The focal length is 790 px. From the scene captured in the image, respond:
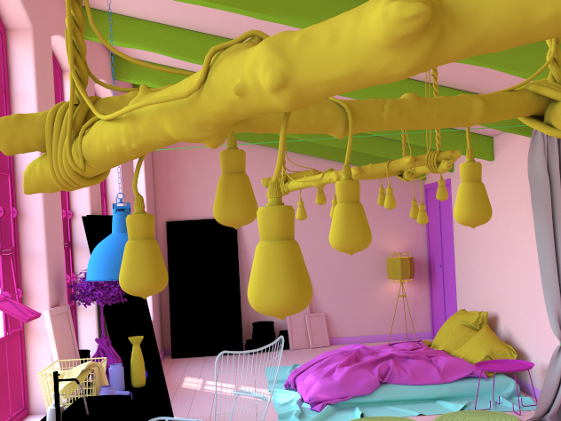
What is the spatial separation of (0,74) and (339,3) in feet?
8.01

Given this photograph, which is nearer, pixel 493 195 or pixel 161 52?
pixel 161 52

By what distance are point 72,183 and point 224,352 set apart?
10.6ft

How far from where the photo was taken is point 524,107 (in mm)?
2097

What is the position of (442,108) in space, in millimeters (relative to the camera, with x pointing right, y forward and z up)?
(406, 1986, 254)

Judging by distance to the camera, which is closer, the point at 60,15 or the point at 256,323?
the point at 60,15

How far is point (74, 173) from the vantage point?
5.60ft

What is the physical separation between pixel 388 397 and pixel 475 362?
114 cm

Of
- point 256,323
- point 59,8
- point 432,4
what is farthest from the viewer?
point 256,323

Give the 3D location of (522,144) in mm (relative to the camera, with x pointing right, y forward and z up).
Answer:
(2609, 8519, 710)

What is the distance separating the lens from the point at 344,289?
42.9 feet

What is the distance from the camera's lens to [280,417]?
26.4 feet

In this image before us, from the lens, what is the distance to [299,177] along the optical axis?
24.0 ft

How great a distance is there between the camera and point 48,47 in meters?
6.22

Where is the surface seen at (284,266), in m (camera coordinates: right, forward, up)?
(0.01, 1.18, -0.08)

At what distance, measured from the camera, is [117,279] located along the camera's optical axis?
5.07 meters

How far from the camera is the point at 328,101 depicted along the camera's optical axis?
1.87 metres

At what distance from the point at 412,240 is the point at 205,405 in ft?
18.0

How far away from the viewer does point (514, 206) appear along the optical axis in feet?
29.0

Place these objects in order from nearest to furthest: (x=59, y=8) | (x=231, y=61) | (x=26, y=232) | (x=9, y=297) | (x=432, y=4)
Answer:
(x=432, y=4), (x=231, y=61), (x=9, y=297), (x=26, y=232), (x=59, y=8)

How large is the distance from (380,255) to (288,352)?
7.37 feet

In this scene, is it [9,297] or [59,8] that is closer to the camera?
[9,297]

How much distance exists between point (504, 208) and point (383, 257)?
4.11 meters
